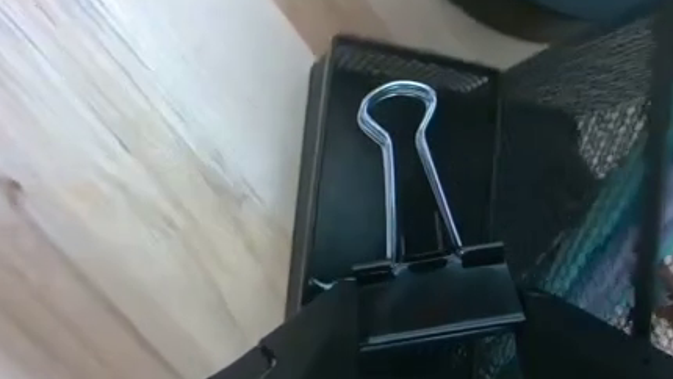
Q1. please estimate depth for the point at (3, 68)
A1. Roughly 15.6 cm.

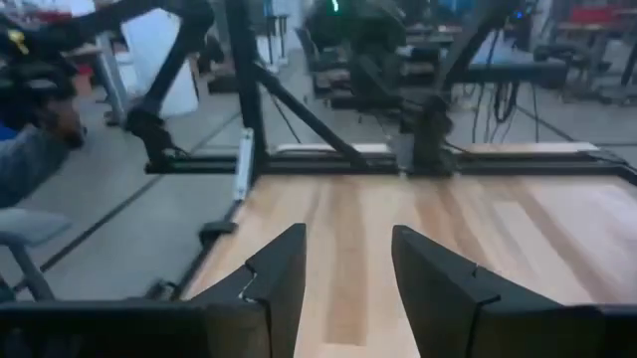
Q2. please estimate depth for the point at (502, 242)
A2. Roughly 47.4 cm.

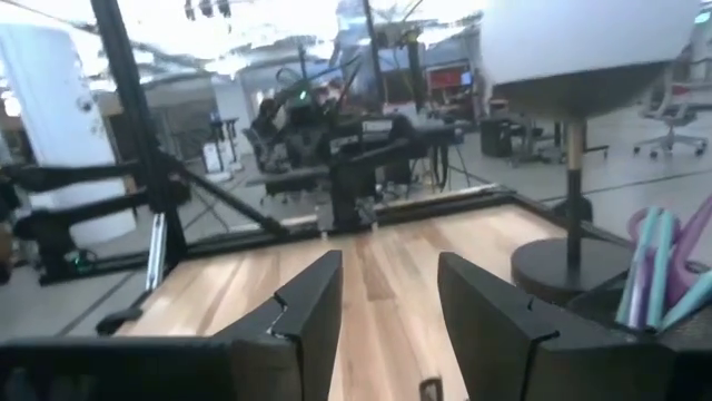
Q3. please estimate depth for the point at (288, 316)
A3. Roughly 6.6 cm.

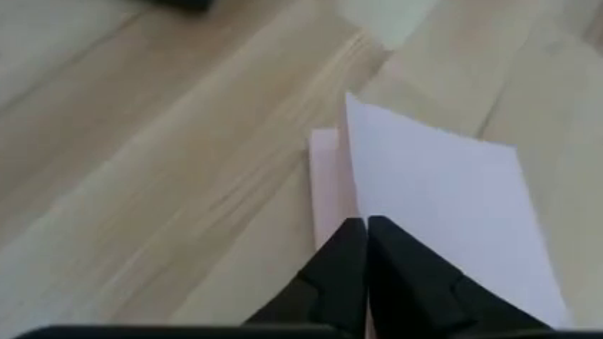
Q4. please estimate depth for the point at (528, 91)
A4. Roughly 18.7 cm.

